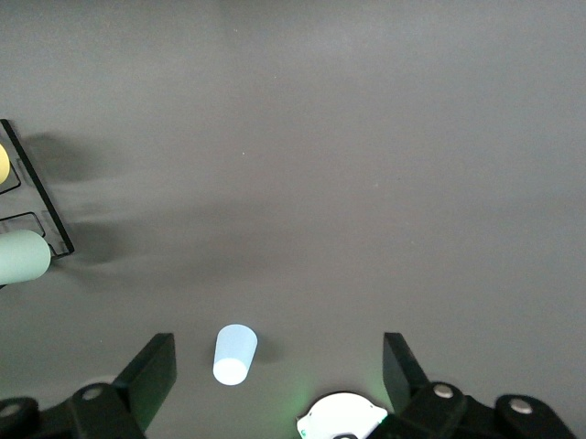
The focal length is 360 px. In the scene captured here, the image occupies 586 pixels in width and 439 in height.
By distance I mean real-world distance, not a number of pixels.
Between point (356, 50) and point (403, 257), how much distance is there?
345 millimetres

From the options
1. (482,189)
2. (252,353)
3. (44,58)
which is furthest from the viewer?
(252,353)

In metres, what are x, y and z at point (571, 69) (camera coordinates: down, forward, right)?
(-0.224, 0.518, 0.407)

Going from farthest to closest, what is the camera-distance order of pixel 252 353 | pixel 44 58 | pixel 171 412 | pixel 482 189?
1. pixel 171 412
2. pixel 252 353
3. pixel 482 189
4. pixel 44 58

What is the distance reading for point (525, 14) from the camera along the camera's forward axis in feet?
1.612

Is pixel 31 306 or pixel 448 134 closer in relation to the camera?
pixel 448 134

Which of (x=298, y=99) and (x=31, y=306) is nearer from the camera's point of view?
(x=298, y=99)

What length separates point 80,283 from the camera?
62.6 cm

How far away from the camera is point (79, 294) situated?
63.4 centimetres

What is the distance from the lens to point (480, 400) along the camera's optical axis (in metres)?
0.745

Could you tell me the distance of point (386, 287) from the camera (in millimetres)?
642

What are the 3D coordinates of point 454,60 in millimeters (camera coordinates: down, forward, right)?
(-233, 510, 231)

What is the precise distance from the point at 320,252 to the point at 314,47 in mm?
324

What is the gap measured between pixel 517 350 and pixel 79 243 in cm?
84.8

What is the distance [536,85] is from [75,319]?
0.870m

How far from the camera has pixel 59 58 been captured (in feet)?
1.636

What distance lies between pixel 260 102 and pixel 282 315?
0.376 metres

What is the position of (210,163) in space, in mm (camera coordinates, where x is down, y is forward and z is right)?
(-90, 555, -134)

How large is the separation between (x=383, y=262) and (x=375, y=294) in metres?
0.066

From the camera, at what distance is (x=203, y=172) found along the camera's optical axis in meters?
0.561

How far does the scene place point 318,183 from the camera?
1.873ft

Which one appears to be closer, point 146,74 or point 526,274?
point 146,74

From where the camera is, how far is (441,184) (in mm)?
576
